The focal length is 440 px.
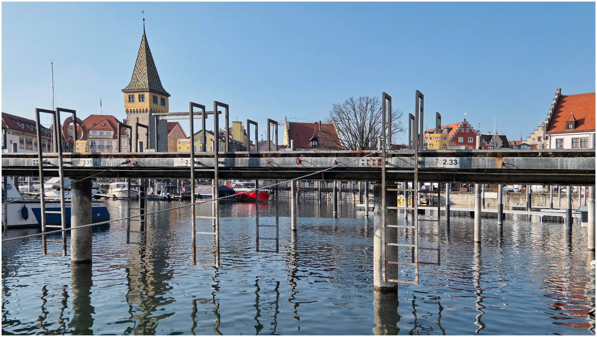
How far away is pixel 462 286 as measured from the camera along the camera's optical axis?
1767 centimetres

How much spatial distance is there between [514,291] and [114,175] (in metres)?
17.3

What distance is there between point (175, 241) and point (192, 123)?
15715 mm

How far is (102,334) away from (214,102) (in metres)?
8.55

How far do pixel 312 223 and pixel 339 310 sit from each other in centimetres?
2735

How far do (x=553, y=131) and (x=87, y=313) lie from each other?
2354 inches

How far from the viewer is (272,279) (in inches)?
737

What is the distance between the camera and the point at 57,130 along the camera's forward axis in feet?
63.9

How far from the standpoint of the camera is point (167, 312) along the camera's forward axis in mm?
14367

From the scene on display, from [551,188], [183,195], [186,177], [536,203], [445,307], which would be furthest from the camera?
[183,195]

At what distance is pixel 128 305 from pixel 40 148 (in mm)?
8439

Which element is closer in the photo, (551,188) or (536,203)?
(551,188)

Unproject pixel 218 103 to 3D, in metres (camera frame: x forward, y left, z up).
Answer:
(16.88, 3.07, 2.49)

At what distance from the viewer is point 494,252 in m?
25.5

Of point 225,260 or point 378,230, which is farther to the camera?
point 225,260

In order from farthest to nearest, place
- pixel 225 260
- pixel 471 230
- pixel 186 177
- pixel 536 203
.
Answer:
pixel 536 203 > pixel 471 230 > pixel 225 260 > pixel 186 177

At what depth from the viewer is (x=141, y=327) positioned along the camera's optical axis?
508 inches

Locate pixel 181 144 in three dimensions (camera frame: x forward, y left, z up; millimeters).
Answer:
(18000, 4749, 973)

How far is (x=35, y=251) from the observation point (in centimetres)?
2547

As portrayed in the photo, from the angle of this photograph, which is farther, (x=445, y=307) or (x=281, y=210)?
(x=281, y=210)

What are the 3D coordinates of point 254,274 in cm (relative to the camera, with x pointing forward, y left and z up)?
(1961, 195, -470)

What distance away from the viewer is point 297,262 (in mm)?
22547

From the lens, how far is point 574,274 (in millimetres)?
20172
